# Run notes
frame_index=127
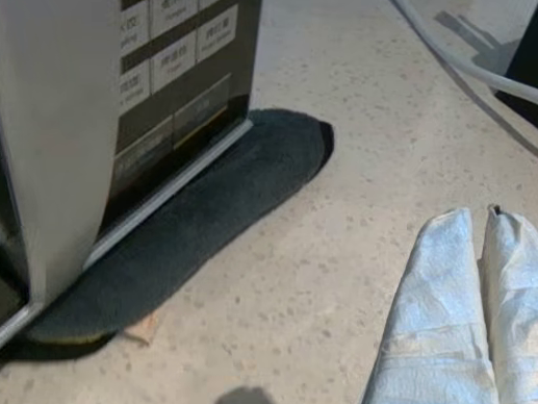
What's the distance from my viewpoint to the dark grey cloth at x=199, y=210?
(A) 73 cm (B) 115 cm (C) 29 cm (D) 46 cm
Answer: (C)
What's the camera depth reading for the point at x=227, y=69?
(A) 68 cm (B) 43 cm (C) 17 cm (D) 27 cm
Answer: (D)
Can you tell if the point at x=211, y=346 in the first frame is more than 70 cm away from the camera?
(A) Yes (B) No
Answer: (B)
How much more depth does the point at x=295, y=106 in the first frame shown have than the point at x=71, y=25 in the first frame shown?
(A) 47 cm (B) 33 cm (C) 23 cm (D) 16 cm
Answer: (C)
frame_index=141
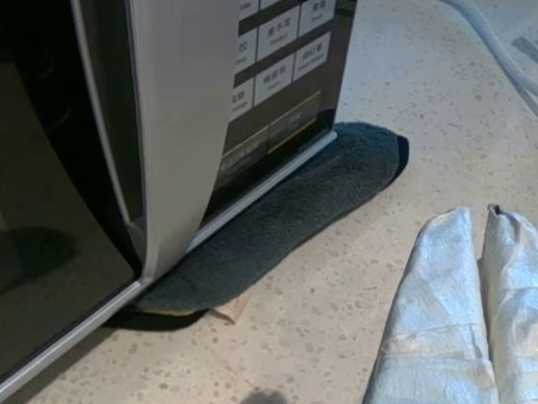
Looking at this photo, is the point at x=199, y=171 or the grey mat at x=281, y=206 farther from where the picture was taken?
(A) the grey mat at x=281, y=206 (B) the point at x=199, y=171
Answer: (A)
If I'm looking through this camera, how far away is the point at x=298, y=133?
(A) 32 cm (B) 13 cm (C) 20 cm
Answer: (A)
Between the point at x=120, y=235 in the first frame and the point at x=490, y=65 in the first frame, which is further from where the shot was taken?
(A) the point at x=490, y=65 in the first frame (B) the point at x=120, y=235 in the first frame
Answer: (A)
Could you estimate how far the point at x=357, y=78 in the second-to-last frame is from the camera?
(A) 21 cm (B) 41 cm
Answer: (B)
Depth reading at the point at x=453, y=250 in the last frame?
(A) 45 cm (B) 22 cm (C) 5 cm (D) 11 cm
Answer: (D)
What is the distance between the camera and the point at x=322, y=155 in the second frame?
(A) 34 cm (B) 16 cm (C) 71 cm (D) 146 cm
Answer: (A)
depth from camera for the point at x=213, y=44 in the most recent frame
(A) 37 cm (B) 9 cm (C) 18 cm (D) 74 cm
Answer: (C)
